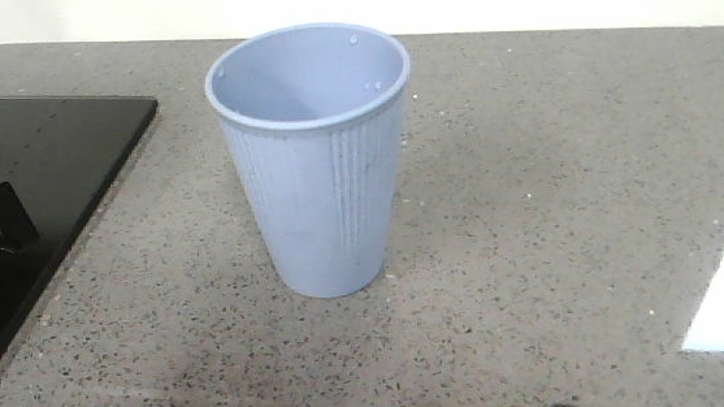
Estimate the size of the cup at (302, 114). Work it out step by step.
Physical size: about 11.7 cm
Endpoints: (281, 277), (314, 24)
Apparent size = sqrt((314 - 281)^2 + (277 - 24)^2) = 255 px
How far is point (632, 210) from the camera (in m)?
0.34
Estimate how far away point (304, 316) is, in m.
0.31
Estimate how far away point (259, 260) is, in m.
0.34
